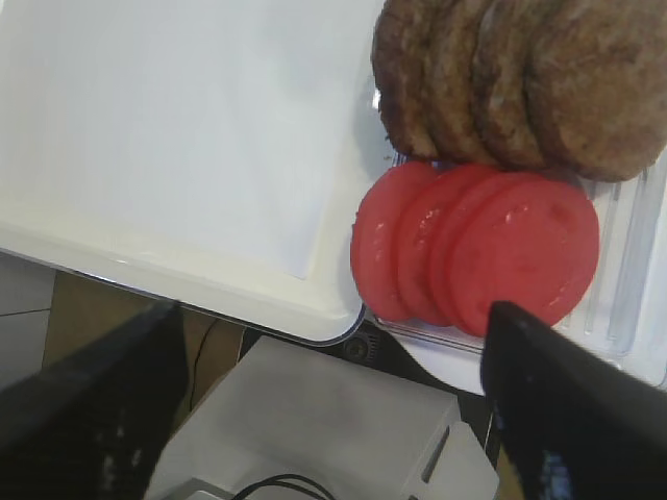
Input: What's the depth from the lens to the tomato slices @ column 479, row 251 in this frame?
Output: 23.4 centimetres
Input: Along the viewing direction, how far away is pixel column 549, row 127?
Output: 22.2 centimetres
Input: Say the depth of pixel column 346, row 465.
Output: 76.0 centimetres
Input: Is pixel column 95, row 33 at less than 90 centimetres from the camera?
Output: yes
